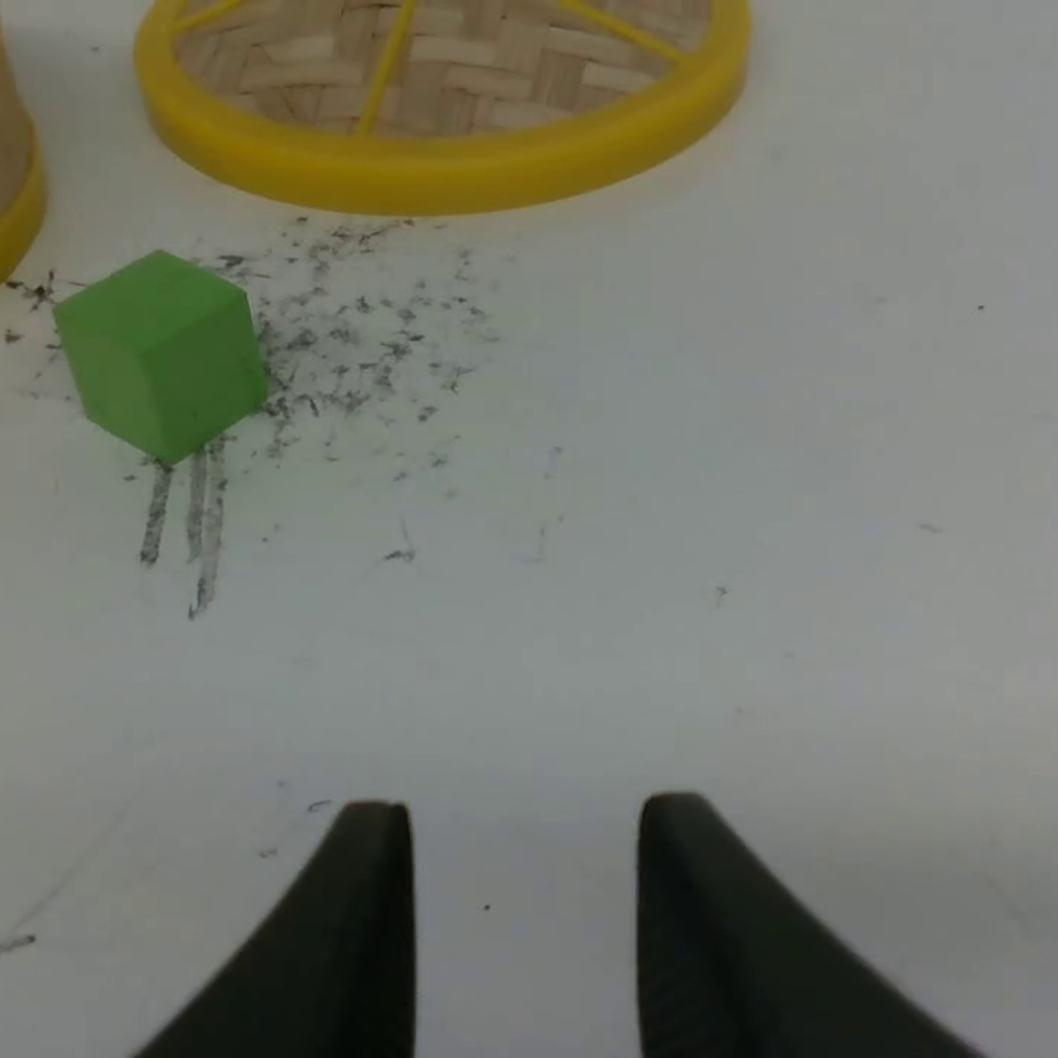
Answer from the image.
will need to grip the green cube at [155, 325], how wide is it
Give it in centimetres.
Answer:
4.9 centimetres.
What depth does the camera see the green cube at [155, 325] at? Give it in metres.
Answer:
0.314 metres.
